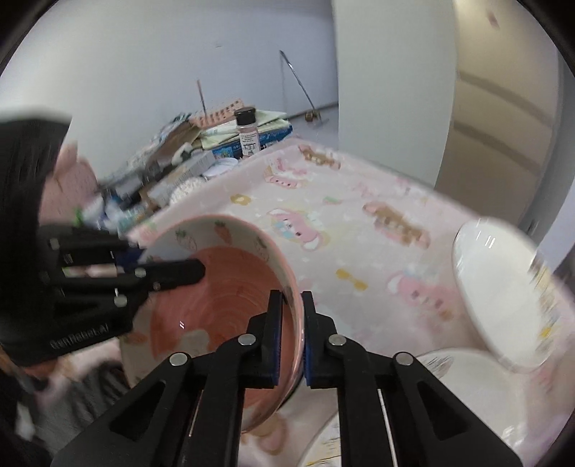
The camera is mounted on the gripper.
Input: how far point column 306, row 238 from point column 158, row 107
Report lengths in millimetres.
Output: Just about 2196 millimetres.
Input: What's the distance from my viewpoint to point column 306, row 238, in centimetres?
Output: The camera is 25.6 centimetres from point column 306, row 238.
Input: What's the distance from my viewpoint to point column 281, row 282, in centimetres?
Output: It's about 12.0 centimetres away.
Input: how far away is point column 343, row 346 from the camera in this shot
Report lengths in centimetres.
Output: 7.4 centimetres, roughly.
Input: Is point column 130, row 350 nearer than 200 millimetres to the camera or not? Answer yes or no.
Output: Yes.
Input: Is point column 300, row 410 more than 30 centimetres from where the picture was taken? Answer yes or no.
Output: No.
